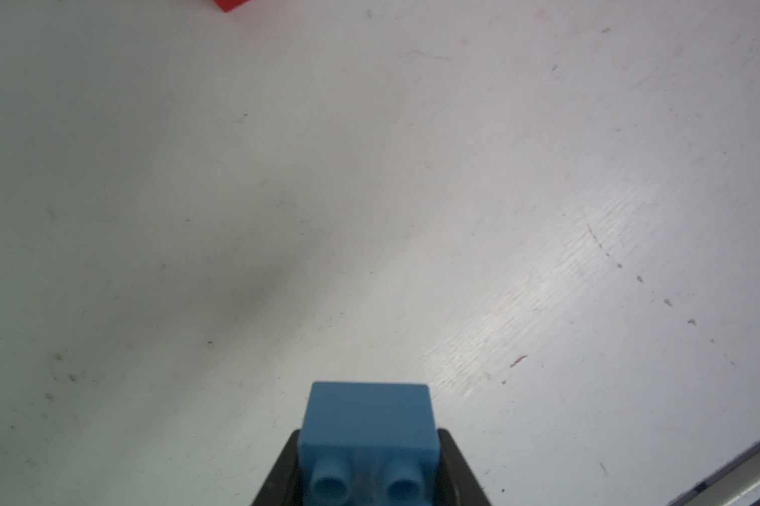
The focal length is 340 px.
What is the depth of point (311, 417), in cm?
8.1
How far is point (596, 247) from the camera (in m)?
0.168
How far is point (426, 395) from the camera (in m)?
0.088
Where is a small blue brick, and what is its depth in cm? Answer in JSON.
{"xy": [369, 447], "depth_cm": 7.3}
